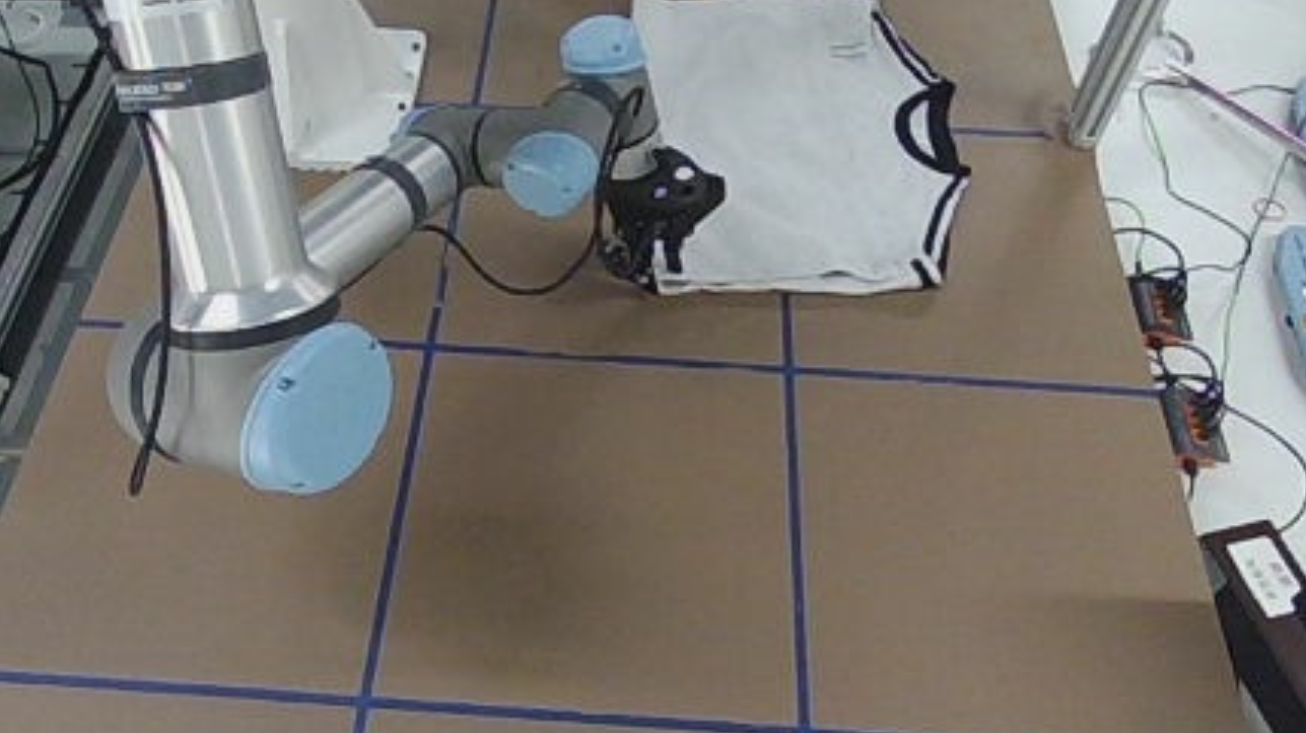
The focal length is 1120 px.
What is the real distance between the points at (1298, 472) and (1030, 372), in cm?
32.2
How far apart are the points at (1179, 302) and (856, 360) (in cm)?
45.0
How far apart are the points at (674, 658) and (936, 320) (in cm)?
51.2
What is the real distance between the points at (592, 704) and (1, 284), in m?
1.75
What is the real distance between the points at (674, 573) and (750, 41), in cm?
80.2
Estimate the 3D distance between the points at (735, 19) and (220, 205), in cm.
105.7
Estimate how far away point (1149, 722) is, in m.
1.01
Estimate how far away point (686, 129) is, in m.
1.45
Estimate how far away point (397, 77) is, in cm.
146.0
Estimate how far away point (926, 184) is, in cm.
139.9
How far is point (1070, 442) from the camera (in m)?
1.19
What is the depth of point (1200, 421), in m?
1.27
